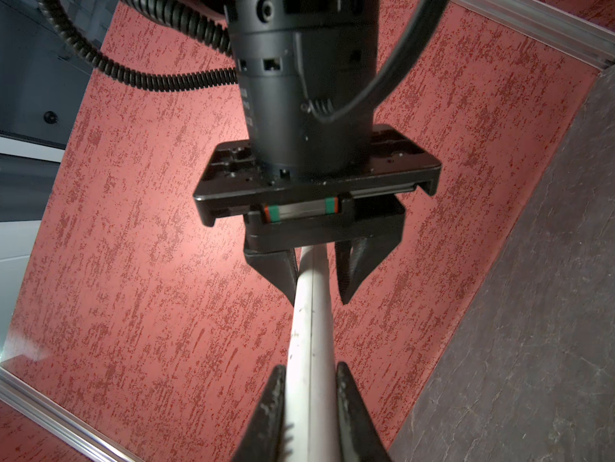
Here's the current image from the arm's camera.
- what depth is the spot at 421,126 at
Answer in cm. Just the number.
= 51.7
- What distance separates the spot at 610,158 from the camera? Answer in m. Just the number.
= 0.354
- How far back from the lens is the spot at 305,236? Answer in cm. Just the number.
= 11.1
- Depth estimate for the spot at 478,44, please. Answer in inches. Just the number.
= 19.6
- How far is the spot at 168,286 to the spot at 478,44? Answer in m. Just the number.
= 0.805
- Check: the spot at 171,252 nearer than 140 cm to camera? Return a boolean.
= true
